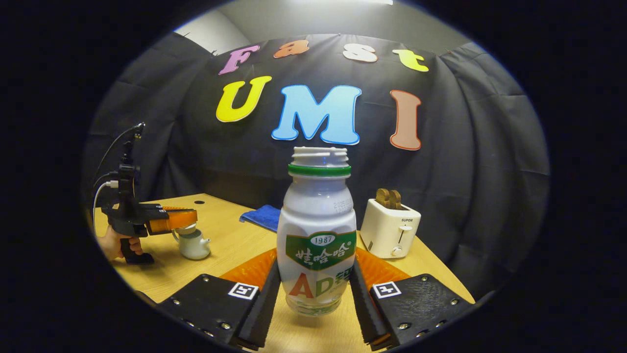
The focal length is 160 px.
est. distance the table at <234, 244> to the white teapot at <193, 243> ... 15.0 cm
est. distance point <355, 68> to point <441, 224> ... 90.9 cm
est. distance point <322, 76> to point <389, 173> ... 57.1 cm
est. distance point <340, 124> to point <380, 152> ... 20.2 cm
